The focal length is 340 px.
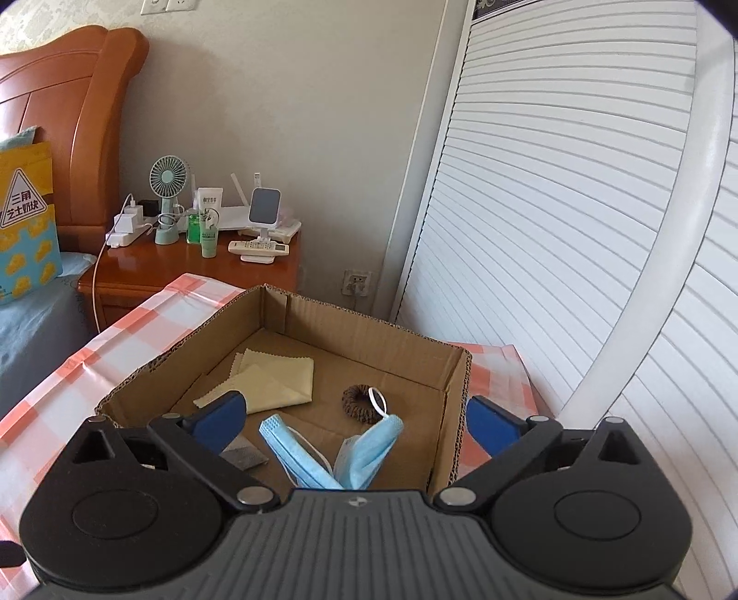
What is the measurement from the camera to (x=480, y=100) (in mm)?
620

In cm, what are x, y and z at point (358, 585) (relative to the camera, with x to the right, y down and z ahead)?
(0.0, 3.7, 3.7)

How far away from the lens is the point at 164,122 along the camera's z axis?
733 mm

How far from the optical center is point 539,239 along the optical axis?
0.459 meters

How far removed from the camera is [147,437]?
0.076 m

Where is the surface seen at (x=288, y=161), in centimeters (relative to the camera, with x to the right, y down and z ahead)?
(-18.7, -42.7, 87.0)

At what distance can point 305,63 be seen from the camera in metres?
0.718

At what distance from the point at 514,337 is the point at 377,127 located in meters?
0.675

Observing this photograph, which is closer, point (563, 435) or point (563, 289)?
point (563, 435)

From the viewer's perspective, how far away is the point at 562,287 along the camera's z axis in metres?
0.409

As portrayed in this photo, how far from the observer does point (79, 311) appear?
564 mm

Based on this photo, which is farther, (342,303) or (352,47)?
(342,303)

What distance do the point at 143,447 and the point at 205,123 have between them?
959mm

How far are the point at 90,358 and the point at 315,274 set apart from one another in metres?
0.808

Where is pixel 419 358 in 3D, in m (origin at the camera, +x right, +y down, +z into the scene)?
(0.069, 0.046, 0.375)

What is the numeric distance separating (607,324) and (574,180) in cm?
20.3

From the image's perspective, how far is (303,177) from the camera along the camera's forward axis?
90.1 centimetres

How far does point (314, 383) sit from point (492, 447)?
0.268m

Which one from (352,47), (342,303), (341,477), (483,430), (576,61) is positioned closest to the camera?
(483,430)

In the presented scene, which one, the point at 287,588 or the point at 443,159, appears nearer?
the point at 287,588

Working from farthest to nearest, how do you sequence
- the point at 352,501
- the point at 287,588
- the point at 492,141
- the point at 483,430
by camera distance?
the point at 492,141 > the point at 483,430 > the point at 352,501 > the point at 287,588

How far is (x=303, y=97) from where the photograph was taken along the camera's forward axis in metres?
0.772

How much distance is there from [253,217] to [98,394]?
0.525 meters
